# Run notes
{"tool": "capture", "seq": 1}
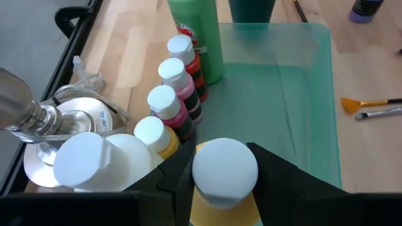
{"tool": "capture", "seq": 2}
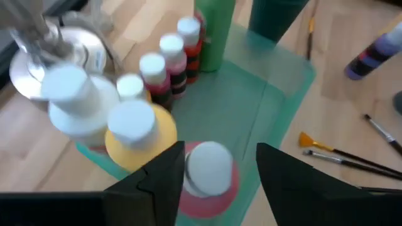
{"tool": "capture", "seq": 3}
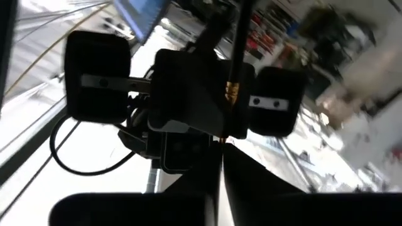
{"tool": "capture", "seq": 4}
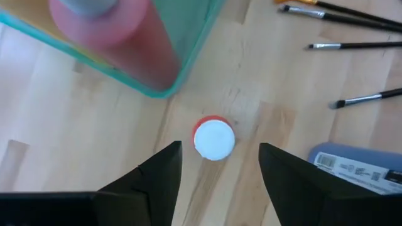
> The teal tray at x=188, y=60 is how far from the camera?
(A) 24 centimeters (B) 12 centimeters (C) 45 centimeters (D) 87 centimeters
(A)
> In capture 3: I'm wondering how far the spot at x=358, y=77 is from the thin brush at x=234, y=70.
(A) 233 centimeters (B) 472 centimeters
(B)
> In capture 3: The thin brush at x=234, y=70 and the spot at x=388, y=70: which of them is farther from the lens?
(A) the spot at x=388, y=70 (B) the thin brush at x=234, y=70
(A)
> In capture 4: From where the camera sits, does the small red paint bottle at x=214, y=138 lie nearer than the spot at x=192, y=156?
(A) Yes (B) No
(A)
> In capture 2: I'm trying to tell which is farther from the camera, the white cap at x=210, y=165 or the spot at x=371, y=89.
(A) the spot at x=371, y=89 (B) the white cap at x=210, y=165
(A)
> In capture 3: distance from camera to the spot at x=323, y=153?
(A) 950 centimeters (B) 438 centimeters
(B)
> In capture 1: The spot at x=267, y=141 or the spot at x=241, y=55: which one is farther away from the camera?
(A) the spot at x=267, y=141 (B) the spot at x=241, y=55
(B)
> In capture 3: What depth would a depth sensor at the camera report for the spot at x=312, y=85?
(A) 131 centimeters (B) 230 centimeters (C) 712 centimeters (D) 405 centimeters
(D)
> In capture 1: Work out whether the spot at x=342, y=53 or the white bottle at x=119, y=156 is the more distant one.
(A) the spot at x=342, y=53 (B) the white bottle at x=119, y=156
(A)
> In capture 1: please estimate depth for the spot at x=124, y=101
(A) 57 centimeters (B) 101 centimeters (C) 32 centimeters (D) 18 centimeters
(C)
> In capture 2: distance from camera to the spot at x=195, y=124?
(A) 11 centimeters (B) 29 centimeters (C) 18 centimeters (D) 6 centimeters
(B)
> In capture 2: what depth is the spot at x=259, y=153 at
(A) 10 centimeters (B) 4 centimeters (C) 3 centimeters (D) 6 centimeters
(A)
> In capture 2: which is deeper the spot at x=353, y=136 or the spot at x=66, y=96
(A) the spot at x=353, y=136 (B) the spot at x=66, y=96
(A)
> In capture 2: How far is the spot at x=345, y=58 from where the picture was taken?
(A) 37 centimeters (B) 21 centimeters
(A)
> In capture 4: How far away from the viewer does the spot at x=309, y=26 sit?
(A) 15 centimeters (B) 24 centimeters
(B)
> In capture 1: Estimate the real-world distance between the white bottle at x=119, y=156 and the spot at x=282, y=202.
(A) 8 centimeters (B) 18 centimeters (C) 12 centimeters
(A)
